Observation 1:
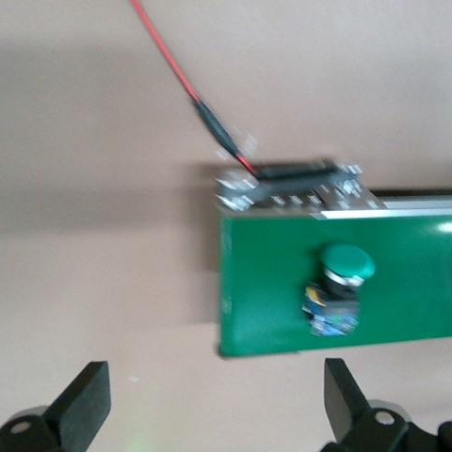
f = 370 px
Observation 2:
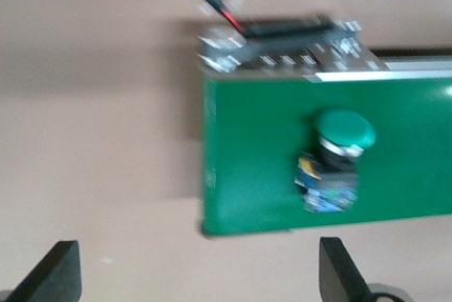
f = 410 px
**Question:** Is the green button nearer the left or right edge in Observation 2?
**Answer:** right

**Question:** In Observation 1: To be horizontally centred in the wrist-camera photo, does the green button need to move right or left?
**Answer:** left

